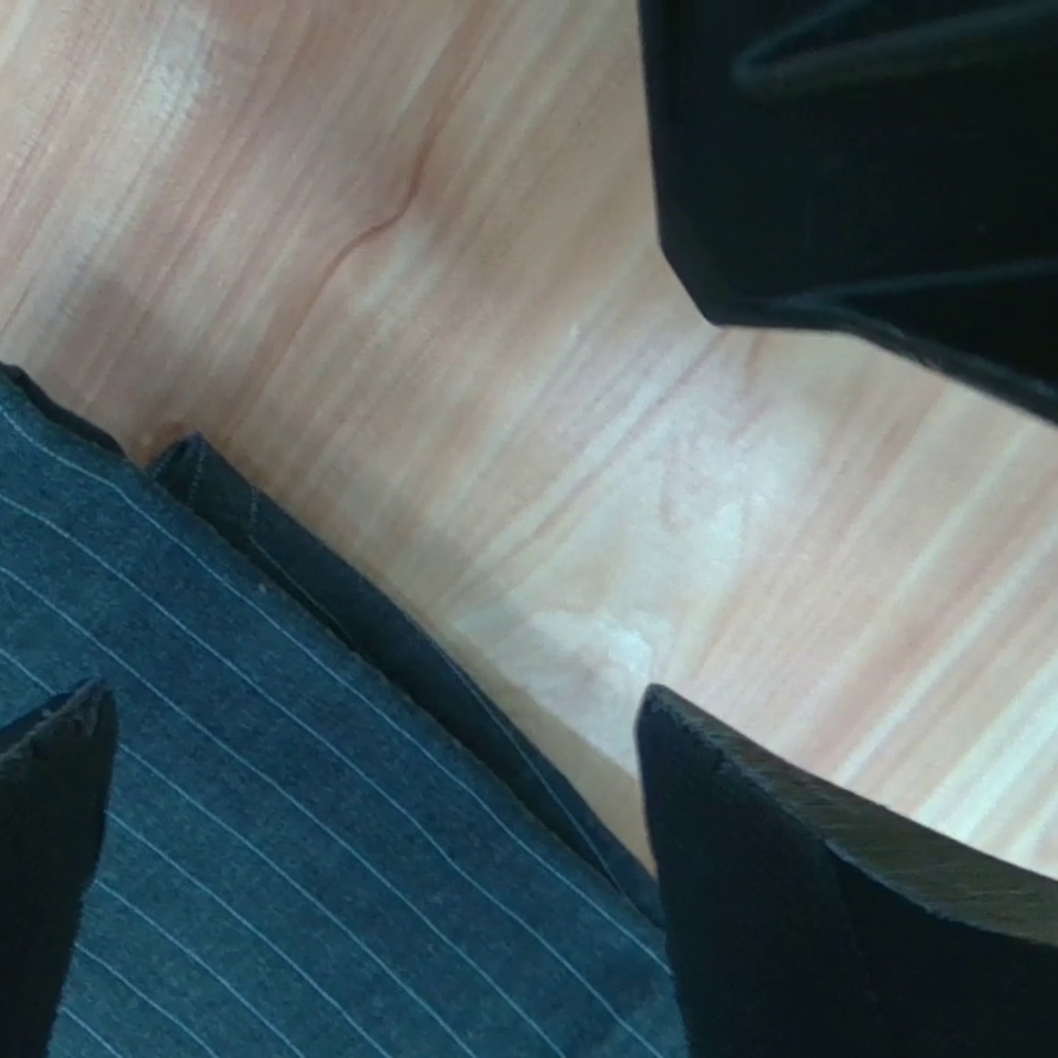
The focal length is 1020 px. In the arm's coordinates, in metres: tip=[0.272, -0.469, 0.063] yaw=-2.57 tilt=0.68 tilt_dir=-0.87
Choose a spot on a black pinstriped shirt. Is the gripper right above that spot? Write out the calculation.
Black pinstriped shirt: pixel (352, 944)
Going straight down, the gripper lands at: (397, 635)
Offset right in the picture ≈ -0.005 m
Offset up in the picture ≈ -0.053 m
Picture right, in the arm's axes = (cos(yaw), sin(yaw)) = (cos(-2.57), sin(-2.57)) = (-0.841, -0.541)
Picture up, in the arm's axes = (-sin(yaw), cos(yaw)) = (0.541, -0.841)
Move = offset right × picture right + offset up × picture up = -0.005 × (-0.841, -0.541) + (-0.053) × (0.541, -0.841) = (-0.024, 0.047) m
Target = tip + move = (0.272, -0.469) + (-0.024, 0.047) = (0.248, -0.422) m
Distance to move = √((-0.024)² + 0.047²) = 0.053 m
Lined up (within 0.02 m)? 0.053 ≥ 0.02, so no
